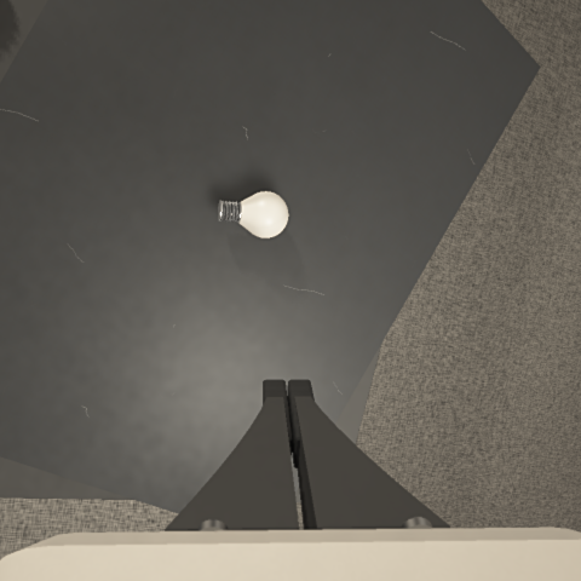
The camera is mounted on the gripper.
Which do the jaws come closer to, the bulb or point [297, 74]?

the bulb

